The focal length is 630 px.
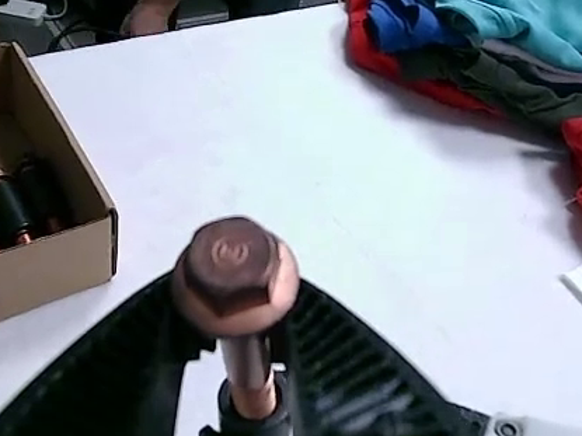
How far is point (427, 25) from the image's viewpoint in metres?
0.512

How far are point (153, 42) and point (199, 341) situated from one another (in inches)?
17.28

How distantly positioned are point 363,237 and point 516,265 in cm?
10.0

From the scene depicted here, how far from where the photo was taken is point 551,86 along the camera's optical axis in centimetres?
53.2

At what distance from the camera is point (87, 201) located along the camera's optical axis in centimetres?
33.9

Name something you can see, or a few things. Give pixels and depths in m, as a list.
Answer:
- copper bolt (234, 279): 0.112 m

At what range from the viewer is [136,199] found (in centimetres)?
39.3

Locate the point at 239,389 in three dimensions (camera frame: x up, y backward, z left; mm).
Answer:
(-36, -137, 11)

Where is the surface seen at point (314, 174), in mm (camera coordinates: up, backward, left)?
(30, -437, -17)

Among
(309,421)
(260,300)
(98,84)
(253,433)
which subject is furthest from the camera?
(98,84)

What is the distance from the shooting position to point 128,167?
0.410 metres

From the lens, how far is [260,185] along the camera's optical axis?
1.374 ft

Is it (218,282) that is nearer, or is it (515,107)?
(218,282)

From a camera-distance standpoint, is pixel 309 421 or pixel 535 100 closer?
pixel 309 421

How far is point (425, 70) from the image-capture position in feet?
1.706

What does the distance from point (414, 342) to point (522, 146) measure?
0.228 m

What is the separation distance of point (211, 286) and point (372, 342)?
2.9 cm

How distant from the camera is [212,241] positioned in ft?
0.375
